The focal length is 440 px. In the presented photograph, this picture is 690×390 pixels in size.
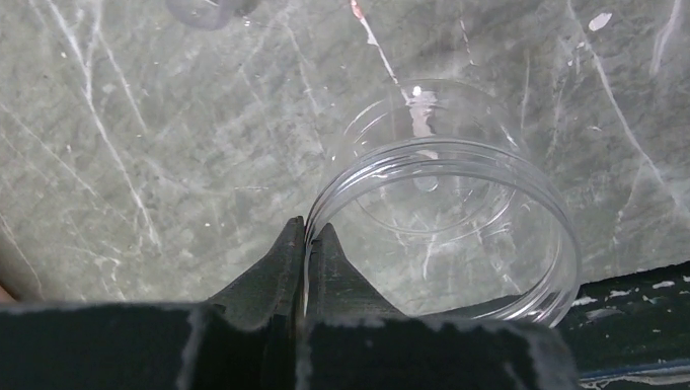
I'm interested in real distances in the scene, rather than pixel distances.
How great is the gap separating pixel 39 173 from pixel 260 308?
286 millimetres

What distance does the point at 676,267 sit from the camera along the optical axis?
22.9 cm

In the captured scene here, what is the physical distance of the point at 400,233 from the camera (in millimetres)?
251

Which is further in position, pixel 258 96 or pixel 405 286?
pixel 405 286

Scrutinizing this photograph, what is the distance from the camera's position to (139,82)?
0.232 m

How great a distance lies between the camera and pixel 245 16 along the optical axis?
201 millimetres

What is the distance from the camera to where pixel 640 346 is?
0.259 m

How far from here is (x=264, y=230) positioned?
0.271 m

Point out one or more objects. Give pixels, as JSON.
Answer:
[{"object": "clear lidless round jar", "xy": [441, 227]}, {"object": "clear open jar", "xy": [470, 238]}]

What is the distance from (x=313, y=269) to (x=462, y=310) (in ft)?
0.654

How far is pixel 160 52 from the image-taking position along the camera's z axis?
21.9cm

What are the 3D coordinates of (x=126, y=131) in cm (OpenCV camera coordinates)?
(-12.9, -3.8, 25.2)

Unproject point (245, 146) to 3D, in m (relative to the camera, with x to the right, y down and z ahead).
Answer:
(-0.055, -0.027, 0.240)

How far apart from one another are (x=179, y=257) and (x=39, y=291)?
0.520 feet

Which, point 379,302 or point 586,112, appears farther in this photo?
point 586,112

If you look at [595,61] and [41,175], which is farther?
[41,175]

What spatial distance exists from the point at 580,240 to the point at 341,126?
0.137 meters

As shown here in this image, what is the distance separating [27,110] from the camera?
0.258 metres
